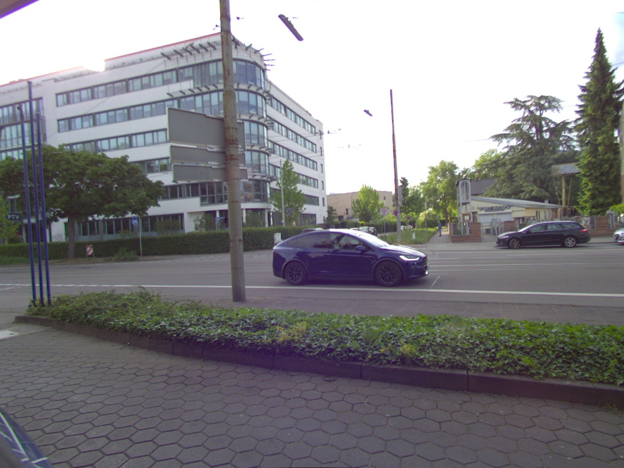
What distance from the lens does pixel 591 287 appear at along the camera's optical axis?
9.32m

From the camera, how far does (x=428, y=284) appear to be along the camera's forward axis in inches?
437

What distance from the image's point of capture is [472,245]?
2668cm

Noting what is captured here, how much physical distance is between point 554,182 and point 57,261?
7134 centimetres

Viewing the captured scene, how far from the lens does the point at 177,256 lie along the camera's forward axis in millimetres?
33804

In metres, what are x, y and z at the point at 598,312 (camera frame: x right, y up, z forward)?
(4.88, -1.30, 6.59)

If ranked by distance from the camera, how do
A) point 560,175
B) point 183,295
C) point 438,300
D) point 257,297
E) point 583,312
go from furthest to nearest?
point 560,175 → point 183,295 → point 257,297 → point 438,300 → point 583,312

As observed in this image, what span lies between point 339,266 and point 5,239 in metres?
46.7

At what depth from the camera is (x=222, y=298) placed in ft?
34.3

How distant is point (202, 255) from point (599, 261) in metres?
27.1

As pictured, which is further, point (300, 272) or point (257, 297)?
point (300, 272)

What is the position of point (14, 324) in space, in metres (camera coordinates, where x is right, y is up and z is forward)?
(-6.07, -1.79, 8.01)

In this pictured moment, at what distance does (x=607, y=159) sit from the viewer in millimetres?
37688

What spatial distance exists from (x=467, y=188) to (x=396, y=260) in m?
22.0

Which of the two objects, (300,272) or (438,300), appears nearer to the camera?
(438,300)

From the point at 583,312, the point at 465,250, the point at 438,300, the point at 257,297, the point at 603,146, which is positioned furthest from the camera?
the point at 603,146

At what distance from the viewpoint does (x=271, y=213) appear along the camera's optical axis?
50950 millimetres

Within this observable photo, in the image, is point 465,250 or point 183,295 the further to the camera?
point 465,250

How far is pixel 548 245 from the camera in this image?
22336 millimetres

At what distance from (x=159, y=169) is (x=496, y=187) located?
200ft

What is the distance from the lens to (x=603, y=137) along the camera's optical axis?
37.0m

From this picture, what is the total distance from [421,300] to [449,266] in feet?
20.7

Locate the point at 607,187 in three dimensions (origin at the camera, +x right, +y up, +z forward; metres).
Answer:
(28.91, 4.47, 37.67)
